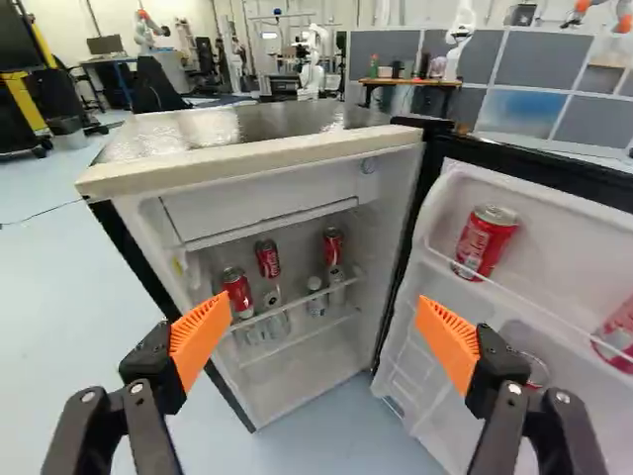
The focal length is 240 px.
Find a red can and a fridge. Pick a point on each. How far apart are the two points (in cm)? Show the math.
Red can: at (491, 227), depth ≈ 29.7 cm
Fridge: at (185, 200), depth ≈ 34.0 cm
Offset in the image plane ≈ 41.4 cm
Depth offset = 34.0 - 29.7 = 4.3 cm
Straight-line distance = √(offset in the image plane² + depth offset²) = √(41.4² + 4.3²) = 41.6 cm
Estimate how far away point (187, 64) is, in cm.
592.2
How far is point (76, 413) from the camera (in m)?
0.089
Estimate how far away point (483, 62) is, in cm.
263.8
